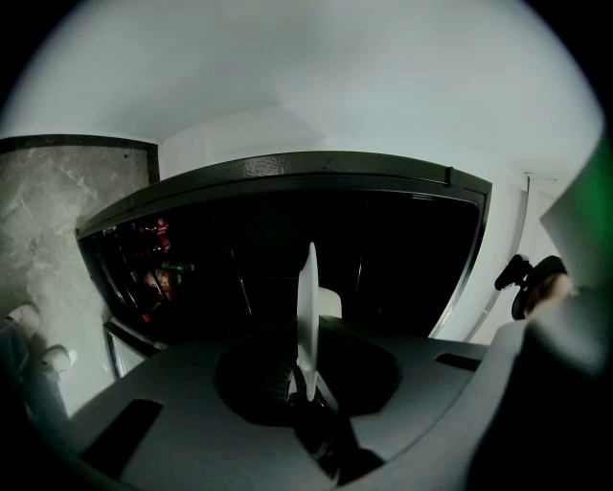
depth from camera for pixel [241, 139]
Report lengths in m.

Approx. 0.443 m

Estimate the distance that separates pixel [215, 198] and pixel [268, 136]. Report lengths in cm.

Approx. 48.1 cm

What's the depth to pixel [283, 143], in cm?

Approx. 45.7 cm

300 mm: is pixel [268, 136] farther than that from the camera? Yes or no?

Yes

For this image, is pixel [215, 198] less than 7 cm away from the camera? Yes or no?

No

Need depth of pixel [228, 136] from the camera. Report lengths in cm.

Approx. 43.4 cm

